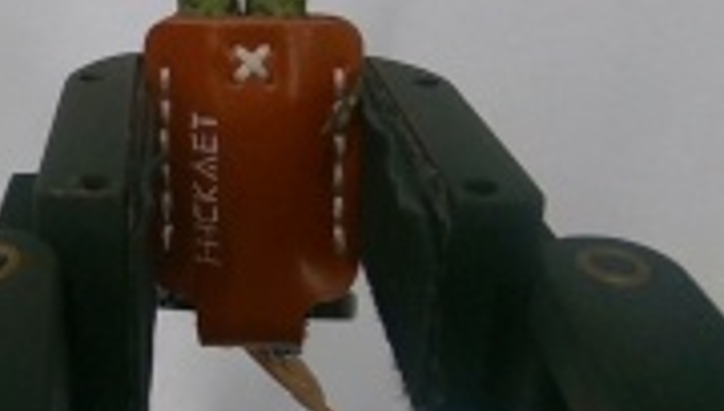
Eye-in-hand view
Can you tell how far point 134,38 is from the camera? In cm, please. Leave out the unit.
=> 21.9
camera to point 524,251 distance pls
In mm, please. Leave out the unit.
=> 81
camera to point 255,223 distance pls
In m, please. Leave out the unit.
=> 0.093
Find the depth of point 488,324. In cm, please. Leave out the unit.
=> 8.3
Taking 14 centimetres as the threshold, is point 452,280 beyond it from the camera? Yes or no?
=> No.
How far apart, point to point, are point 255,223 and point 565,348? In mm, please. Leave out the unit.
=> 34
